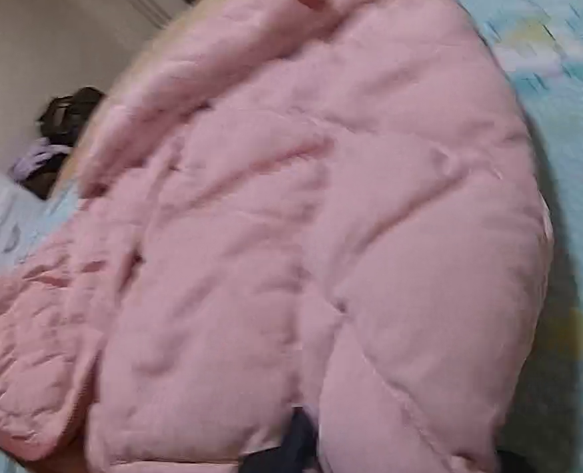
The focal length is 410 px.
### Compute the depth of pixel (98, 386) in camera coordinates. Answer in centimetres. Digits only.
23.4

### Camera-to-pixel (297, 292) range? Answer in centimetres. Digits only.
14.8

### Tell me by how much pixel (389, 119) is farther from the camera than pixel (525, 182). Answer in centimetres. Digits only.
6.4

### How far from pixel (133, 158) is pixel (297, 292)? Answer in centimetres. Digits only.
40.5

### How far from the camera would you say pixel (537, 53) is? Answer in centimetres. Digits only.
20.3

